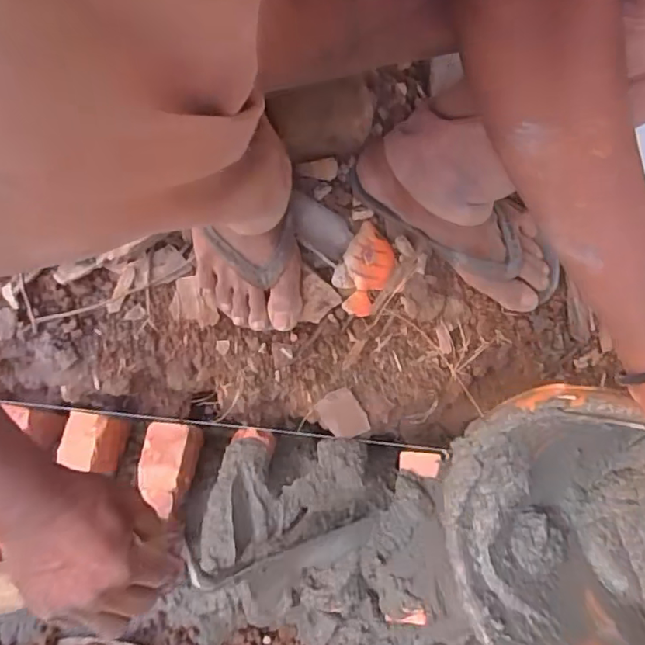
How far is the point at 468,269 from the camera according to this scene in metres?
0.538

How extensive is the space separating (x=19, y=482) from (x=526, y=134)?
373 millimetres

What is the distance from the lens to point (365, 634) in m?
0.588

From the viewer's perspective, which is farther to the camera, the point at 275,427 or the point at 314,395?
the point at 275,427

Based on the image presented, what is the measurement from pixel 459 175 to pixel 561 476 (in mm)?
278

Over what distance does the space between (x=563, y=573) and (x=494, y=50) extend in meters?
0.423

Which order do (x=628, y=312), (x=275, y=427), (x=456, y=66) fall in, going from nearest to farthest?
(x=628, y=312) < (x=456, y=66) < (x=275, y=427)

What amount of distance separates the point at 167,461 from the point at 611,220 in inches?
18.75

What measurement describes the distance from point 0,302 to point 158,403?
0.194m

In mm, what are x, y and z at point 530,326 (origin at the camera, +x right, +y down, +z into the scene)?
(216, 4, 556)

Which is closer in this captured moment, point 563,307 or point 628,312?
point 628,312

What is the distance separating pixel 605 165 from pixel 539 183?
0.118 feet

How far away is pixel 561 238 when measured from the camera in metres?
0.301

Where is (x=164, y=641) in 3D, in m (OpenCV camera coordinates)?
(-0.154, 0.314, 0.591)

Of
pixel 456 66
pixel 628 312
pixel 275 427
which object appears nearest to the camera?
pixel 628 312

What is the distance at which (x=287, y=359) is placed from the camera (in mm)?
563

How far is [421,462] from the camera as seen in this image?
0.585 m

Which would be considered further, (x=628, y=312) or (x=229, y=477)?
(x=229, y=477)

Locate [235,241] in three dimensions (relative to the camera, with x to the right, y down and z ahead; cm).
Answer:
(-8.0, -7.7, 51.6)

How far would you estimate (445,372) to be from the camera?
0.563 metres

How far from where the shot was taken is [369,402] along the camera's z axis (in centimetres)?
57.1

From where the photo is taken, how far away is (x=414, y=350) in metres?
0.567

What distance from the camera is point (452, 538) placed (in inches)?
17.99
